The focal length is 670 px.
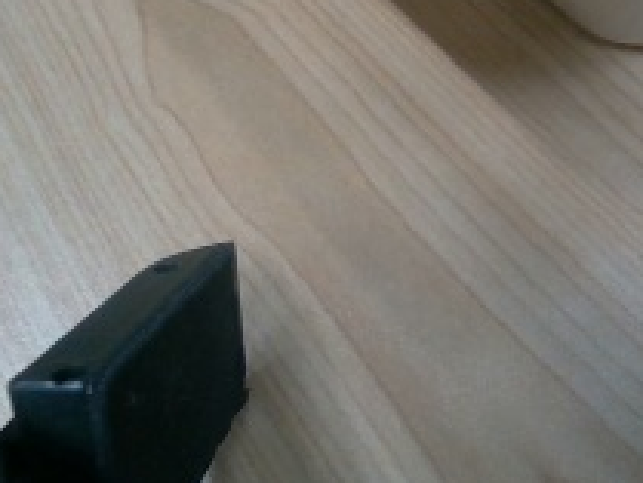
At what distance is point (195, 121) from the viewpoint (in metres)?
0.131

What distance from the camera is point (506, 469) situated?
0.092 m

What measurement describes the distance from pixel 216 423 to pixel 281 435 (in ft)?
0.051

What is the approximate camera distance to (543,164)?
11.5 centimetres

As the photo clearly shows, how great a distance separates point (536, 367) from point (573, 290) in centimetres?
1.5

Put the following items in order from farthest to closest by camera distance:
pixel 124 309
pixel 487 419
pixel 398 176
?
1. pixel 398 176
2. pixel 487 419
3. pixel 124 309

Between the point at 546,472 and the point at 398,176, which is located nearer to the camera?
the point at 546,472

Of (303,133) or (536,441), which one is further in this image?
(303,133)

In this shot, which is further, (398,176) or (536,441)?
(398,176)

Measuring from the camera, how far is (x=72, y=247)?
122mm

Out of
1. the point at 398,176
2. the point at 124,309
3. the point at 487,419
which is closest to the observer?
the point at 124,309

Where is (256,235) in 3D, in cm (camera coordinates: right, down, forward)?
(-1.0, -0.1, 11.7)

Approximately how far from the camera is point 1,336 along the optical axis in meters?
0.116

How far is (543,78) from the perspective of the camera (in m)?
0.124

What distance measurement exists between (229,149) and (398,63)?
0.120ft

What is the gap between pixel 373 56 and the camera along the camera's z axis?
0.133m

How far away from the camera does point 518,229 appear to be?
0.360ft

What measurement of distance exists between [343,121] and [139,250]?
0.042 meters

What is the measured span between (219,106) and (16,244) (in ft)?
0.139

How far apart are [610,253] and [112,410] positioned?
0.259ft

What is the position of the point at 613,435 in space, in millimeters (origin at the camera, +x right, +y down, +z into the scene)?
(42, 28, 91)

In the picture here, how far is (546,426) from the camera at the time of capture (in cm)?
9.4

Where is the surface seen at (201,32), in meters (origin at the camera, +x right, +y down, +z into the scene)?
(-0.024, -0.042, 0.143)
